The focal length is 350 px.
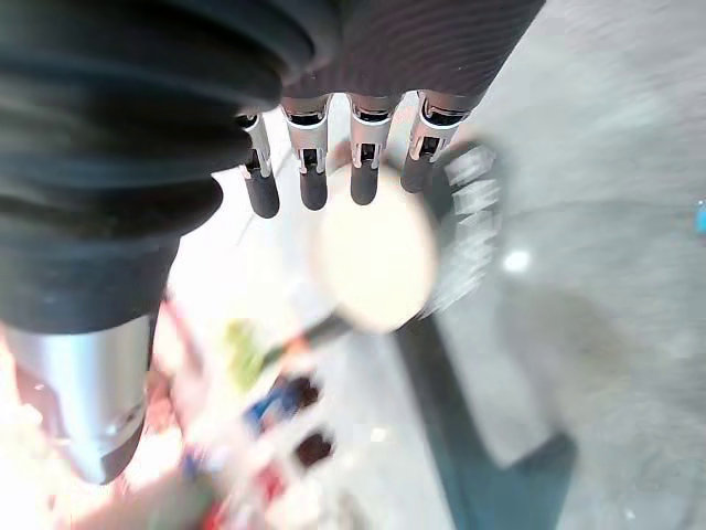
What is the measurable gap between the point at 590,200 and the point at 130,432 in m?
0.692

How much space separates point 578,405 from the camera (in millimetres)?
668

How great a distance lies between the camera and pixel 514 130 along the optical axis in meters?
0.617

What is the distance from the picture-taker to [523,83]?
58.9 cm

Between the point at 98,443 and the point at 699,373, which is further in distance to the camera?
the point at 699,373

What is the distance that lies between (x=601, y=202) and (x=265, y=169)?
61.0 cm

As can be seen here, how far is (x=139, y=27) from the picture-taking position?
0.034 m

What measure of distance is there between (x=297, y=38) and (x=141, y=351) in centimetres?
5.7

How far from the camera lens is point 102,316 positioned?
0.165 ft

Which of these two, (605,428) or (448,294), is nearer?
(448,294)

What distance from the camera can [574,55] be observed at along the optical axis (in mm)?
531

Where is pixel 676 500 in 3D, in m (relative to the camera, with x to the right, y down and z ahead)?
(0.587, 0.374, 0.584)

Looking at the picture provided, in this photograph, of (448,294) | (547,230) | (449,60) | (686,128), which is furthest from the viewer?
(547,230)

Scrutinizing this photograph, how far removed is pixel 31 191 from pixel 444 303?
35.7 cm

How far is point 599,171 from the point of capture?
55.0 centimetres

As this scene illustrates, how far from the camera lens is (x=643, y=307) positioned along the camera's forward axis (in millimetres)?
558

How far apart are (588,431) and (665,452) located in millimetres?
113

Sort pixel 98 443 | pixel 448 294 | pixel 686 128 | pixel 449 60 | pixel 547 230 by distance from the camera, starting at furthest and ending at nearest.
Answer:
pixel 547 230
pixel 686 128
pixel 448 294
pixel 98 443
pixel 449 60

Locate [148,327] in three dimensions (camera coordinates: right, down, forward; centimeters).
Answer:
(-3.0, 0.7, 5.7)

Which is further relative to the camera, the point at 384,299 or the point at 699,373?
the point at 699,373

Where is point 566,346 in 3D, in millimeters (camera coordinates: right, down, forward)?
(436, 119, 658)

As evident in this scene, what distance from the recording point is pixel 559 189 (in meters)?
0.598

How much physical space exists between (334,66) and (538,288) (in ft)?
2.354
